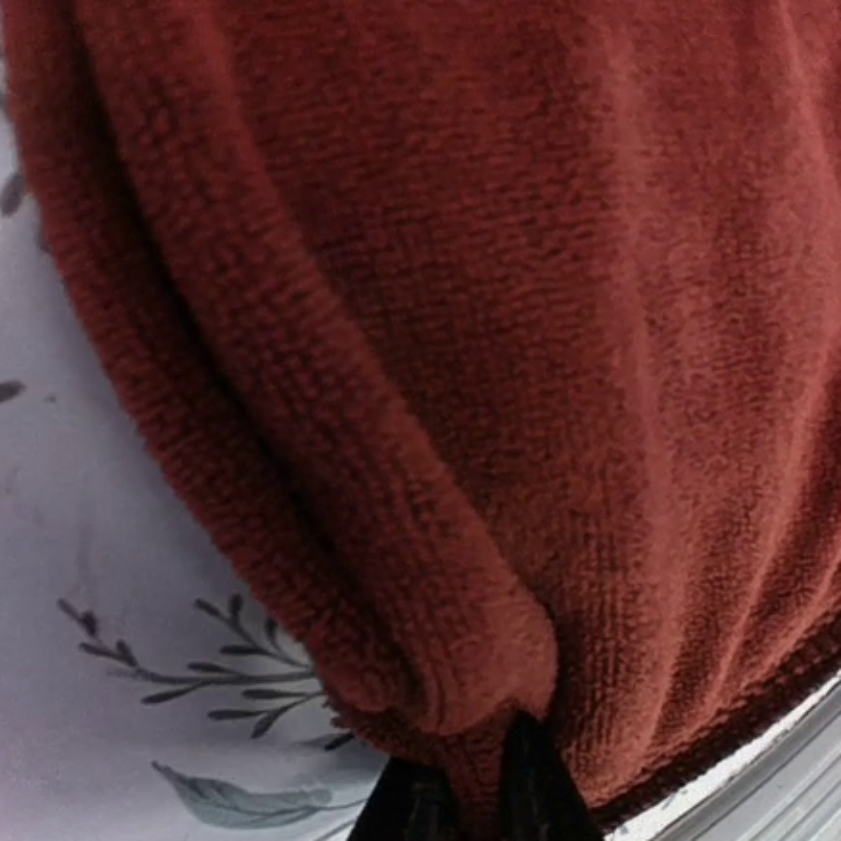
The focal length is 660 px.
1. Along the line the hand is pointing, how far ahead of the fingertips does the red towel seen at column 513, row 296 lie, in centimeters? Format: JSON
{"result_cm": 1.1}
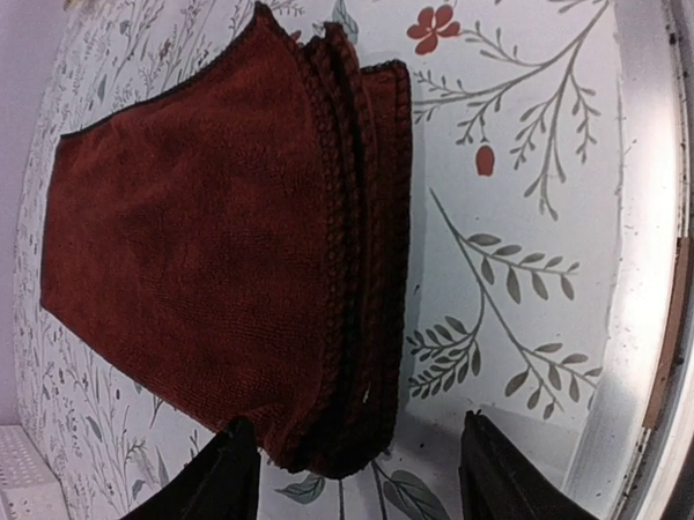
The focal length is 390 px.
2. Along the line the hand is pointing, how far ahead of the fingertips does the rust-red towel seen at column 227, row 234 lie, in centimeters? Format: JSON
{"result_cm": 5.7}
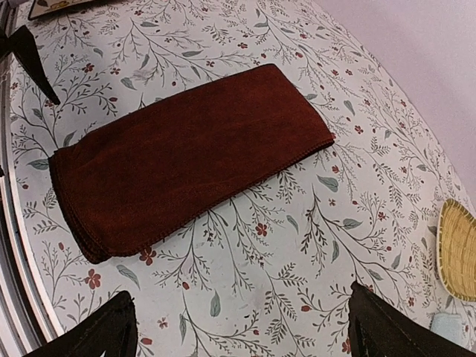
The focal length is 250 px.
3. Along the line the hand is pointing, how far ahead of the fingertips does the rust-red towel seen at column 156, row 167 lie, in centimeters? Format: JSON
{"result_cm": 17.2}
